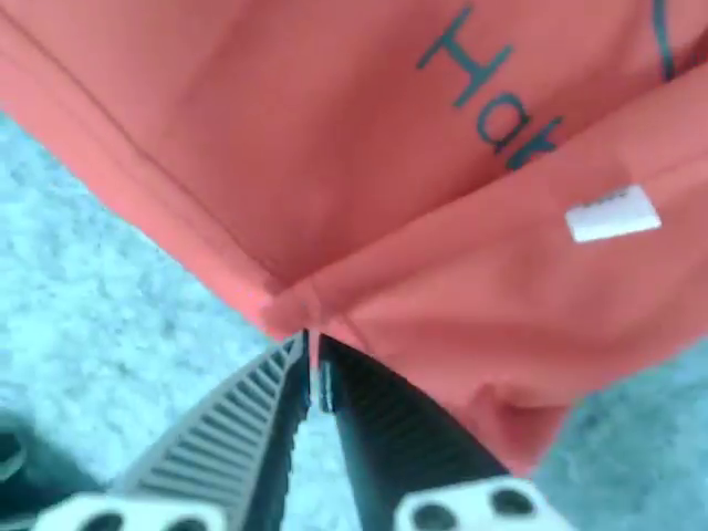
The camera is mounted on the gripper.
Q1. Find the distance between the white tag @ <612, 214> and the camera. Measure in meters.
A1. About 0.131 meters from the camera.

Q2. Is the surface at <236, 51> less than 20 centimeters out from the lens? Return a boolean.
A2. true

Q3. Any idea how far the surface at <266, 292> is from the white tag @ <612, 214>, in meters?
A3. roughly 0.098 meters

